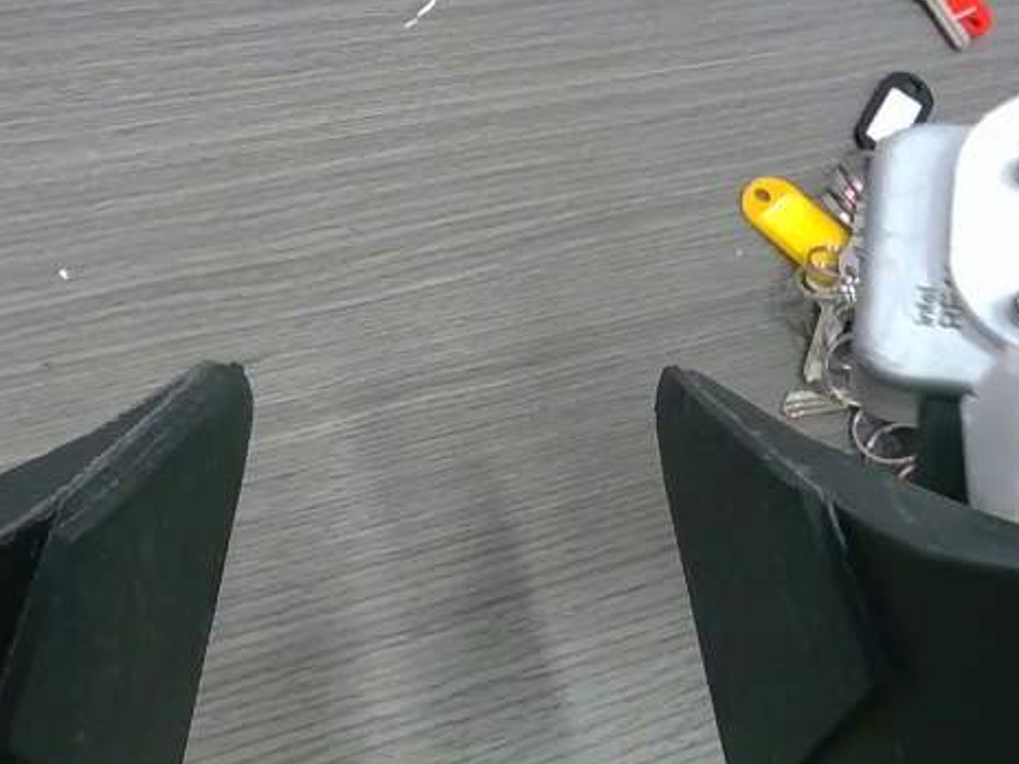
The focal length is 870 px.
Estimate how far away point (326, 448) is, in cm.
24.4
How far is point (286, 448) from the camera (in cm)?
24.2
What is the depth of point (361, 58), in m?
0.308
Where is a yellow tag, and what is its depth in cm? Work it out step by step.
Location: (780, 209)
Edges: (750, 187), (836, 259)
Size in the image = √((836 − 750)² + (259 − 187)²) = 112 px
Actual size ≈ 3.9 cm
Distance from the camera = focal length × actual size ÷ size in the image = 870 × 3.9 ÷ 112 = 30.3 cm
